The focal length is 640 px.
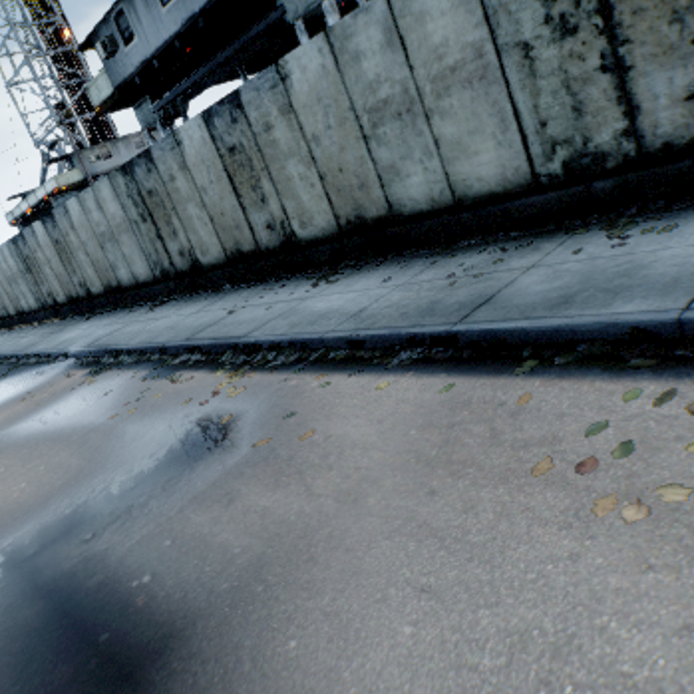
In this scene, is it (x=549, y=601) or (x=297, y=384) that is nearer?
(x=549, y=601)

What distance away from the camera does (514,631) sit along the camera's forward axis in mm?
2732

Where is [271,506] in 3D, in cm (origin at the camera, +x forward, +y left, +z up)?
(443, 54, -110)

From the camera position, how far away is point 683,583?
268cm

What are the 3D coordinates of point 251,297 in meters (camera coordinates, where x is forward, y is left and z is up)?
(11.51, 1.77, 0.92)

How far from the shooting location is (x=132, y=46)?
59.8ft

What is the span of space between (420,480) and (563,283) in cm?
277

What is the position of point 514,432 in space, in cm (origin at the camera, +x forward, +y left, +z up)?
(421, -105, -54)

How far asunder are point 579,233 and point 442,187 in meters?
2.34

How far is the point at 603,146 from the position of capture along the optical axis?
7240 millimetres

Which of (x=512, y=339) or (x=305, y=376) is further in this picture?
(x=305, y=376)

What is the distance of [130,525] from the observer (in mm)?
4927

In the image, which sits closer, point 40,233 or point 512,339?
point 512,339

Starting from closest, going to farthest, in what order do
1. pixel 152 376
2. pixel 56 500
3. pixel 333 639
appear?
pixel 333 639, pixel 56 500, pixel 152 376

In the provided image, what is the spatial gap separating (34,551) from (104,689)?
90.3 inches

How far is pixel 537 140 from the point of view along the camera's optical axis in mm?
7691

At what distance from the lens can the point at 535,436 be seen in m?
4.08

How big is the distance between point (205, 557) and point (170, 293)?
12.6 m

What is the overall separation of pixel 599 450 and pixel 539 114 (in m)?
5.10

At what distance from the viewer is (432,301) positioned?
6.94 metres

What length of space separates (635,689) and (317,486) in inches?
96.8

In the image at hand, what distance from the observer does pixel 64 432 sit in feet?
27.3

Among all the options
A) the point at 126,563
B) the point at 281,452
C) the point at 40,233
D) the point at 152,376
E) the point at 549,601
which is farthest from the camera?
the point at 40,233
